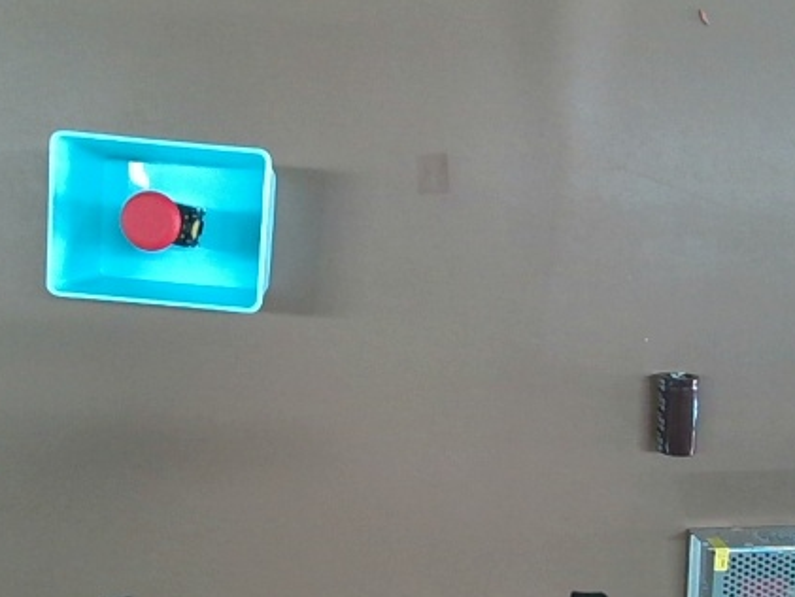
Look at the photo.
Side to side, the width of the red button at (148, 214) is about 0.037 meters.
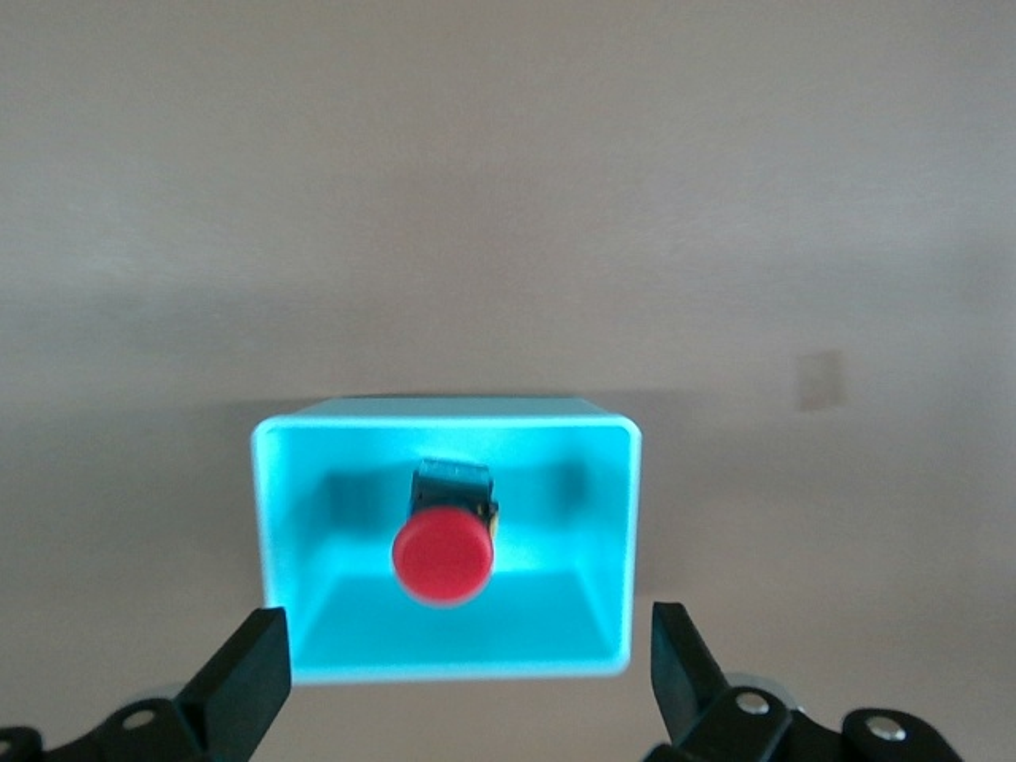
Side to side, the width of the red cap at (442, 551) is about 0.038 meters.
